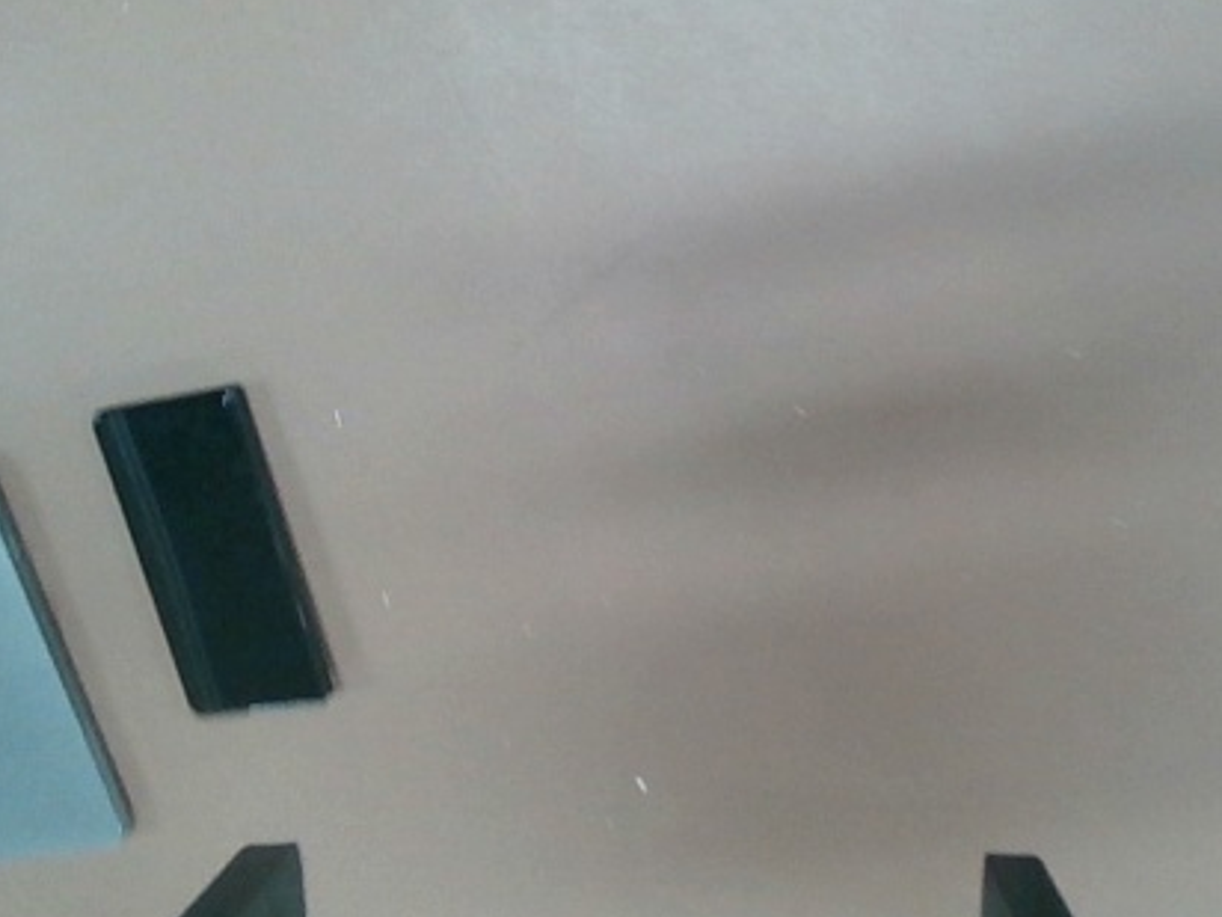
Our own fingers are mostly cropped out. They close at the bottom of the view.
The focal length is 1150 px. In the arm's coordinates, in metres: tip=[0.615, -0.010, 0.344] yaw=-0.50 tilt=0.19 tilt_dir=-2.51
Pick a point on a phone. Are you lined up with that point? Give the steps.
Phone: at (218, 547)
Spot straight below the gripper: (762, 369)
Error right in the picture ≈ -0.256 m
Error up in the picture ≈ -0.085 m
Picture right, in the arm's axes = (cos(yaw), sin(yaw)) = (cos(-0.50), sin(-0.50)) = (0.878, -0.479)
Picture up, in the arm's axes = (-sin(yaw), cos(yaw)) = (0.479, 0.878)
Move = error right × picture right + error up × picture up = -0.256 × (0.878, -0.479) + (-0.085) × (0.479, 0.878) = (-0.265, 0.048) m
Goal = tip + move = (0.615, -0.010) + (-0.265, 0.048) = (0.350, 0.038) m
Length of the move = √((-0.265)² + 0.048²) = 0.269 m
Lined up (within 0.02 m)? 0.269 ≥ 0.02, so no
